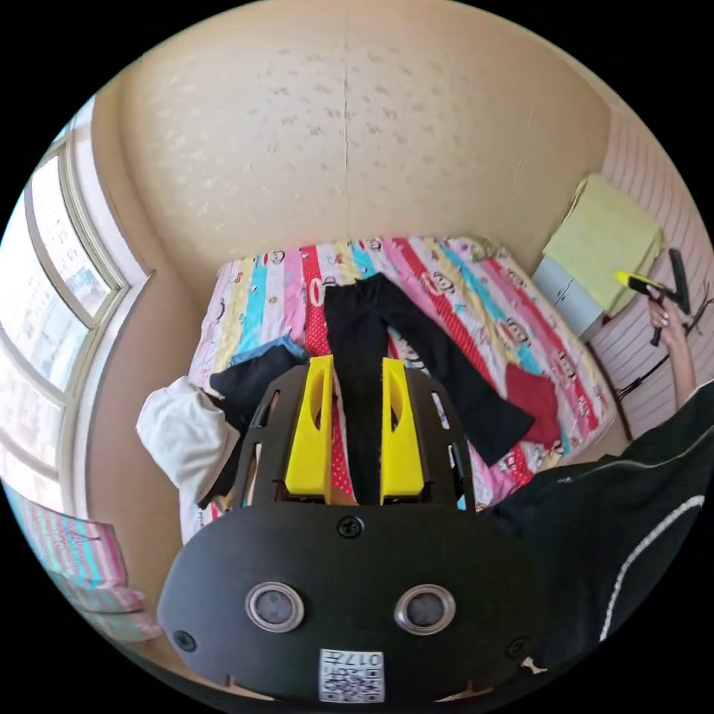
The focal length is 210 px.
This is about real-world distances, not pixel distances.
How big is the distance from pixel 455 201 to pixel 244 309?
4.611 feet

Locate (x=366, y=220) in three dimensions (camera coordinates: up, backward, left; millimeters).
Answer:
(866, -1088, -39)

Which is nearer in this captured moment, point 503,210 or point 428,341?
point 428,341

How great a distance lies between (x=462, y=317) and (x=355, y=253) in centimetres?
68.8

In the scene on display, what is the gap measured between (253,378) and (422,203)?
4.349 feet

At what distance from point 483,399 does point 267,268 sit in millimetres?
1211

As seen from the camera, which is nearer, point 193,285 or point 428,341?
point 428,341

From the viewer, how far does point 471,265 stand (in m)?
1.089

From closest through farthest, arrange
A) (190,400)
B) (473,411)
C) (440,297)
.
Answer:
(190,400) < (473,411) < (440,297)

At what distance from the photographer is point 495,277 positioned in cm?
103.9

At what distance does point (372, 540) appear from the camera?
4.3 cm

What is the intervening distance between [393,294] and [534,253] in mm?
1730

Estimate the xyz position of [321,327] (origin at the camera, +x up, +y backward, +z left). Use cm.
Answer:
(14.7, -80.9, 14.9)

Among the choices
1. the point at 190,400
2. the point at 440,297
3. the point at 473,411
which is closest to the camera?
the point at 190,400

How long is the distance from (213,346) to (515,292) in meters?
1.549

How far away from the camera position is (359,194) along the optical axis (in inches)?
37.24

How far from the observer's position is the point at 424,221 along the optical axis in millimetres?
1135

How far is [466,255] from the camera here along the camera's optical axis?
111.8 cm

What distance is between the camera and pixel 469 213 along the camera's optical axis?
1.099 meters

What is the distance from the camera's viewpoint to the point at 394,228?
1.159m

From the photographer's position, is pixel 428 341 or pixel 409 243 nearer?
pixel 428 341

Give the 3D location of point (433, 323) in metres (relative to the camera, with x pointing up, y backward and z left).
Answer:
(0.172, -0.821, -0.301)

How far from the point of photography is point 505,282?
102.0cm
